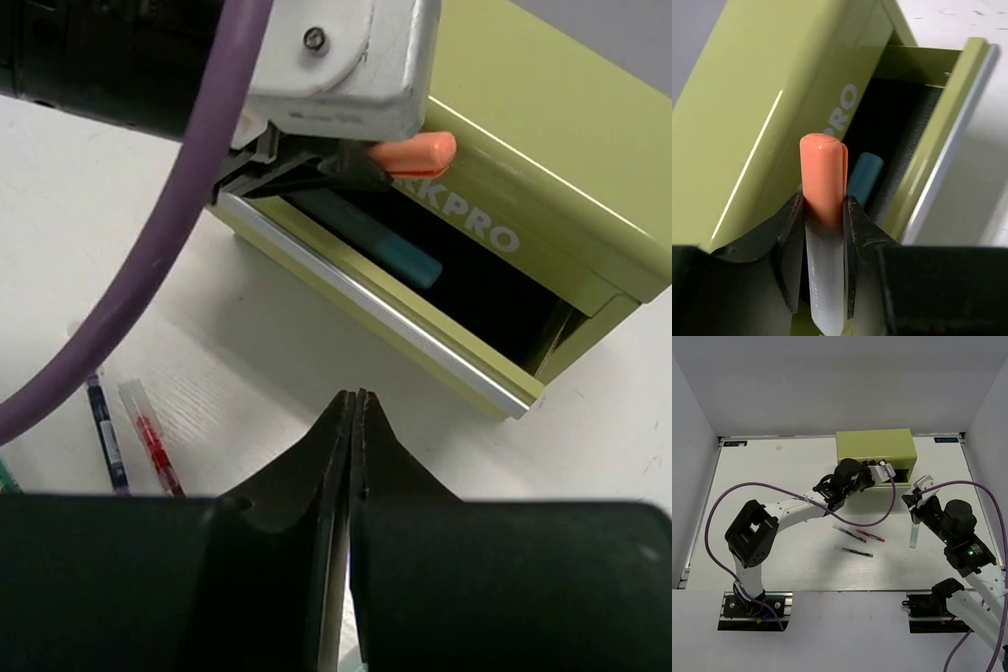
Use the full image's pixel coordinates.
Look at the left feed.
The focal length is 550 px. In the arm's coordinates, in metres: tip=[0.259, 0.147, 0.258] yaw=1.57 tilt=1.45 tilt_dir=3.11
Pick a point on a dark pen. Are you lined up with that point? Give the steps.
Dark pen: at (107, 427)
Where the gripper would land if lowered vertically: (281, 564)
Error right in the image ≈ -0.124 m
Error up in the image ≈ 0.078 m
Image right, in the arm's axes = (cos(yaw), sin(yaw)) = (cos(1.57), sin(1.57)) = (0.001, 1.000)
Image up, in the arm's axes = (-sin(yaw), cos(yaw)) = (-1.000, 0.001)
Move = error right * image right + error up * image up = -0.124 * (0.001, 1.000) + 0.078 * (-1.000, 0.001) = (-0.078, -0.124) m
New position = tip + move = (0.259, 0.147) + (-0.078, -0.124) = (0.181, 0.023) m
Distance to move = sqrt((-0.078)^2 + (-0.124)^2) = 0.146 m
Lined up (within 0.02 m)? 0.146 >= 0.02, so no
